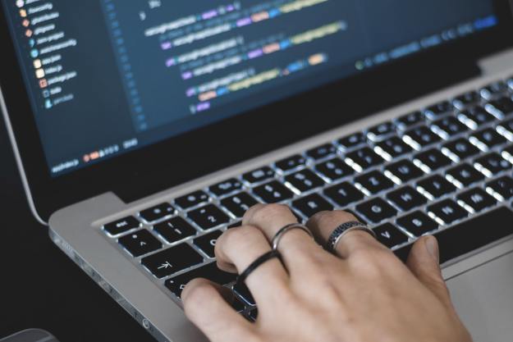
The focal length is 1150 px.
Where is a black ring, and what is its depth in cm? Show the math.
Pixel: (258, 265)
Edges: (237, 280), (277, 251)
Size in the image = √((277 − 237)² + (280 − 251)²) = 49 px
Physical size ≈ 1.8 cm
Depth = focal length × physical size / size in the image = 1150 × 1.8 / 49 = 42.2 cm
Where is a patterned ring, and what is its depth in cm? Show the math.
Pixel: (344, 232)
Edges: (326, 243), (366, 225)
Size in the image = √((366 − 326)² + (243 − 225)²) = 44 px
Physical size ≈ 1.6 cm
Depth = focal length × physical size / size in the image = 1150 × 1.6 / 44 = 41.8 cm
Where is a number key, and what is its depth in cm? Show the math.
Pixel: (175, 230)
Edges: (153, 230), (195, 230)
Size in the image = 195 − 153 = 42 px
Physical size ≈ 1.7 cm
Depth = focal length × physical size / size in the image = 1150 × 1.7 / 42 = 46.5 cm
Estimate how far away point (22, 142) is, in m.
0.484
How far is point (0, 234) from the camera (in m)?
0.515
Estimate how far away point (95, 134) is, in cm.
50.2
